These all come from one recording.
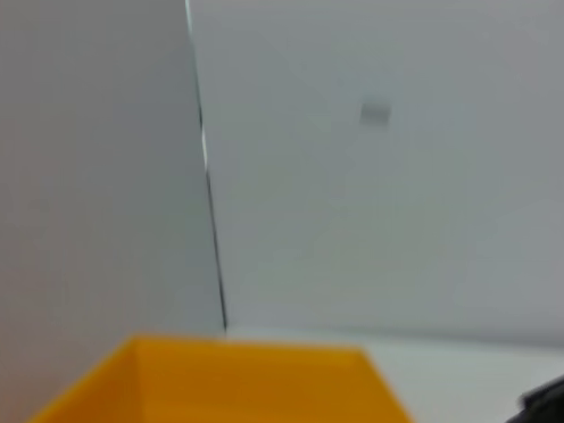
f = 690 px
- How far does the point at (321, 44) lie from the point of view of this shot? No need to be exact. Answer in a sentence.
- From the lens, the point at (321, 44) is about 0.73 meters away.
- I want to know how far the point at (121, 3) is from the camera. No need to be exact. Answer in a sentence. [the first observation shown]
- The camera is separated from the point at (121, 3) by 0.63 meters.
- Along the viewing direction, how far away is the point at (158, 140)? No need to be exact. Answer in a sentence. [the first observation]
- In camera coordinates, the point at (158, 140) has a depth of 0.69 meters.
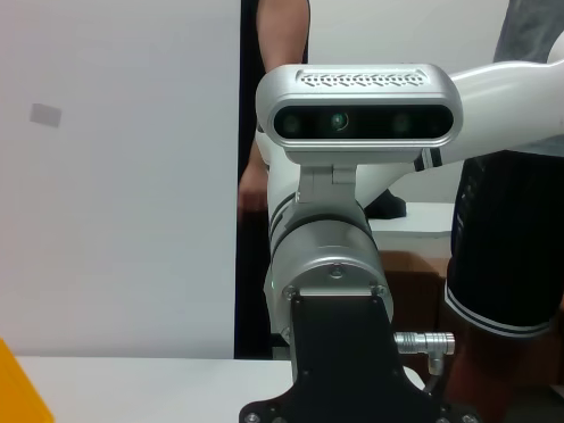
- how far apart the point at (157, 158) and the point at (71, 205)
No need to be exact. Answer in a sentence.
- A straight line from the point at (157, 158) to the point at (71, 205) would be 0.11 meters long.
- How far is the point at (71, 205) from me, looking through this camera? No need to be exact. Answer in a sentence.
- The estimated depth of the point at (71, 205) from the camera is 0.74 meters.
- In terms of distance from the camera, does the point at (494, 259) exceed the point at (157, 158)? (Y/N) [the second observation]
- Y
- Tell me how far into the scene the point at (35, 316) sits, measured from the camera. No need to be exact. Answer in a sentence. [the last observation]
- Judging by eye, the point at (35, 316) is 0.75 meters from the camera.
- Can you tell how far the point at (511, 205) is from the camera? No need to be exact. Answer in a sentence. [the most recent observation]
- The distance between the lens and the point at (511, 205) is 1.18 meters.
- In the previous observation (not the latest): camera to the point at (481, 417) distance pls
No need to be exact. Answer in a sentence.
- Measured from the camera, the point at (481, 417) is 0.57 meters away.
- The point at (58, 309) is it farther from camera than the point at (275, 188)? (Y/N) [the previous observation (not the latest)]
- N
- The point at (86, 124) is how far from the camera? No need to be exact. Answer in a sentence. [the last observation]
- Judging by eye, the point at (86, 124) is 0.73 meters from the camera.
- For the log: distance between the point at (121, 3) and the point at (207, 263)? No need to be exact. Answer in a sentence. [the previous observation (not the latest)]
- The Euclidean distance from the point at (121, 3) to the point at (207, 263) measures 0.31 meters.
